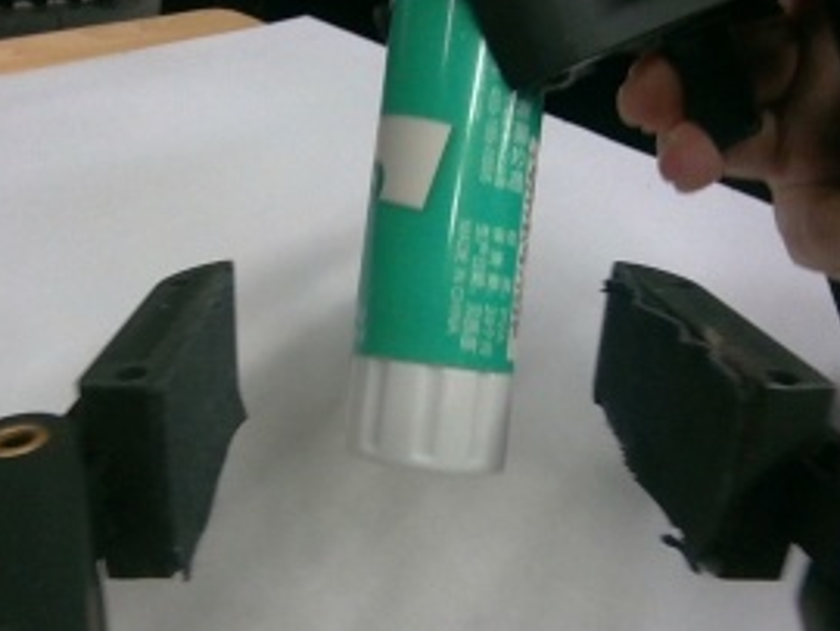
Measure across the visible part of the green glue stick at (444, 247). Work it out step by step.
Real size ≈ 6.6 cm
Edges: (421, 465), (471, 11)
Apparent size = √((471 - 421)² + (465 - 11)²) = 457 px
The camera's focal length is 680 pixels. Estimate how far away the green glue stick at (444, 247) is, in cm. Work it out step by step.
Distance = focal length · real size / apparent size = 680 · 6.6 / 457 = 9.8 cm
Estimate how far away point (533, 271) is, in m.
0.332
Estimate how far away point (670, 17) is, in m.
0.097
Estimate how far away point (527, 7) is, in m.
0.093
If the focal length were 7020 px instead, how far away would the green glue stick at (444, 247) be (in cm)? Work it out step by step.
Distance = focal length · real size / apparent size = 7020 · 6.6 / 457 = 101.4 cm
